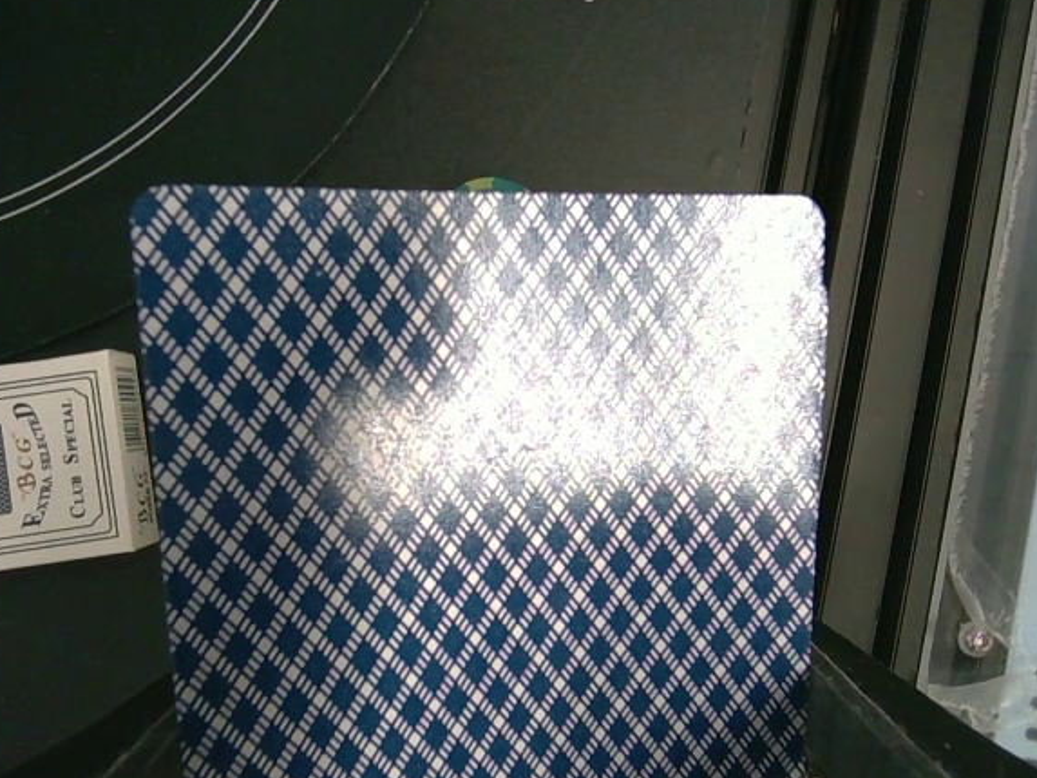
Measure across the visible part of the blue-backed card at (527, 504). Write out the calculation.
Real span ≈ 6.3 cm
Opposite edges: (156, 504), (818, 504)
Span in pixels = 818 - 156 = 662 px
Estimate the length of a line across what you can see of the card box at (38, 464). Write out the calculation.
Real span ≈ 6.3 cm
Opposite edges: (24, 364), (52, 561)
Span in pixels = sqrt((52 - 24)^2 + (561 - 364)^2) = 199 px
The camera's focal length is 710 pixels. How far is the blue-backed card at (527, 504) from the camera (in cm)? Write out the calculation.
Depth = focal length * real span / span in pixels = 710 * 6.3 / 662 = 6.8 cm
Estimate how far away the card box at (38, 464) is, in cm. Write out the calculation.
Depth = focal length * real span / span in pixels = 710 * 6.3 / 199 = 22.5 cm
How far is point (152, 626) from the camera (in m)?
0.240
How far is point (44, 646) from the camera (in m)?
0.238
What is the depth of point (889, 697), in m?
0.067
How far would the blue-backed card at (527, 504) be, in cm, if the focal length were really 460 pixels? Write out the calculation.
Depth = focal length * real span / span in pixels = 460 * 6.3 / 662 = 4.4 cm
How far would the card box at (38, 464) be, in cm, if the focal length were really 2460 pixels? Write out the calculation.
Depth = focal length * real span / span in pixels = 2460 * 6.3 / 199 = 77.9 cm
